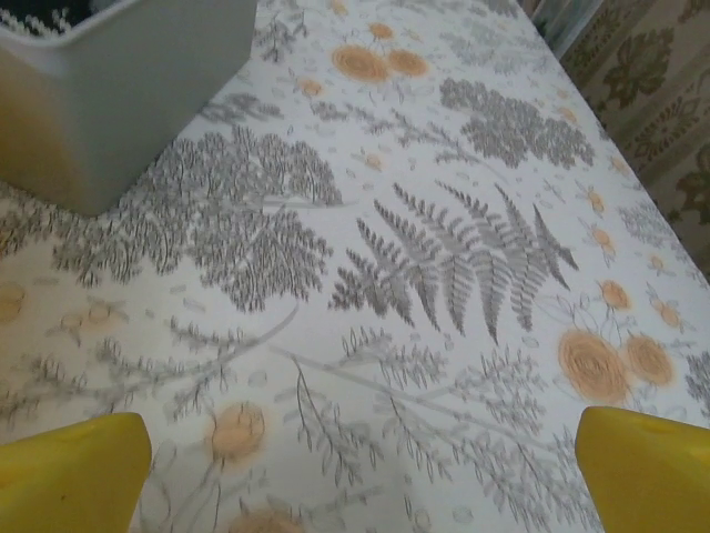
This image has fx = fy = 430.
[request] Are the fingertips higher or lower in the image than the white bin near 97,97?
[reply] lower
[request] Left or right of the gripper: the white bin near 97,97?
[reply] left
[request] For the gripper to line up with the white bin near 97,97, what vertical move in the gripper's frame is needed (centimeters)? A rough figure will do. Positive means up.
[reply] 6
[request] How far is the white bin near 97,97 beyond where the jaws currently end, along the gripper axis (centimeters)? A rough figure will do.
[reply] 8
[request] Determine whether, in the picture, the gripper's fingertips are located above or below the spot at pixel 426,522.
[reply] above
